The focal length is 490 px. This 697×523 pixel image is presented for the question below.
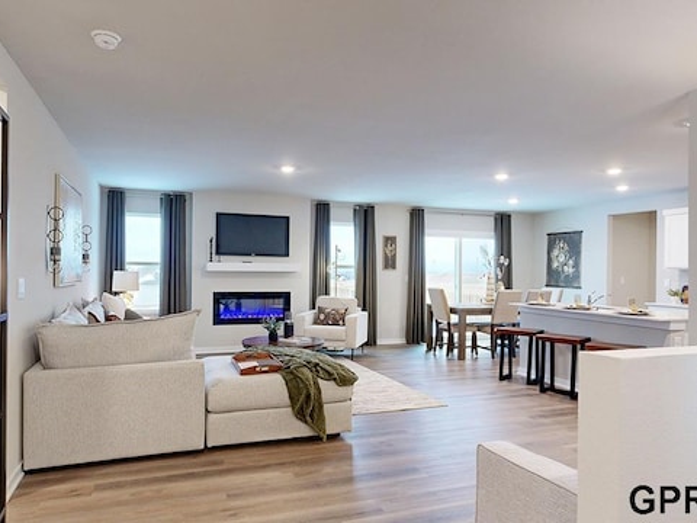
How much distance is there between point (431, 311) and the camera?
7966 mm

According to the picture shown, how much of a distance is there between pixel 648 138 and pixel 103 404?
468 centimetres

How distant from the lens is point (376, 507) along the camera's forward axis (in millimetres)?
2640

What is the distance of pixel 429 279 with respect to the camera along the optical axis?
9.01 meters

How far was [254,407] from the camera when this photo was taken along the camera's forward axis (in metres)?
3.53

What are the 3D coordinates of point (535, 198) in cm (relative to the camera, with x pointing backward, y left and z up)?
(-766, -289, 98)

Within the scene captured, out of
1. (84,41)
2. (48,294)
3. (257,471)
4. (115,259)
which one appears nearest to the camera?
(84,41)

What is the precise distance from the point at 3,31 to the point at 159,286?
5423mm

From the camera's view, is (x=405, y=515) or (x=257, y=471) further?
(x=257, y=471)

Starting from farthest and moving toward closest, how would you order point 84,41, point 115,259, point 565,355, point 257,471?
1. point 115,259
2. point 565,355
3. point 257,471
4. point 84,41

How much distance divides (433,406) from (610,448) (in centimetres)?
359

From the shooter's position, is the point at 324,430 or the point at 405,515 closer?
the point at 405,515

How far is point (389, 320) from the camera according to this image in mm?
8664

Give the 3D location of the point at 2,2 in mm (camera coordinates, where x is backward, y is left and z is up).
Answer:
(-2069, 1498, 1120)

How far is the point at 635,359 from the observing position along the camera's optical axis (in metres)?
1.13

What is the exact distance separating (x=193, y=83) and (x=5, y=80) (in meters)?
0.98

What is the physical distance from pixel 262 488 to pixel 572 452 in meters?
2.19

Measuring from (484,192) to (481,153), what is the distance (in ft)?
8.17

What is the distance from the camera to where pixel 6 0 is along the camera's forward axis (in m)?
2.06

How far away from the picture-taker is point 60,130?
3.94 m

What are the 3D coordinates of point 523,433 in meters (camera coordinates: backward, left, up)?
(-3.91, -1.39, -1.37)

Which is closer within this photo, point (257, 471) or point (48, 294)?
point (257, 471)

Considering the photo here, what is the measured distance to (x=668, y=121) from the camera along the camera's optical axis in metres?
3.72
